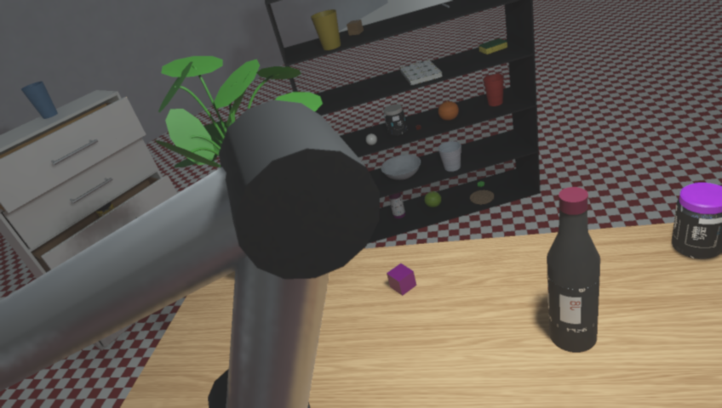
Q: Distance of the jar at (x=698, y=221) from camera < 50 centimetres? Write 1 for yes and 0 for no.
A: 0
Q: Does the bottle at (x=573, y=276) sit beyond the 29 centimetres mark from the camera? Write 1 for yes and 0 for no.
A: 1
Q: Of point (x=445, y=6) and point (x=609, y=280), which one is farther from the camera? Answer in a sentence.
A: It would be point (x=445, y=6).
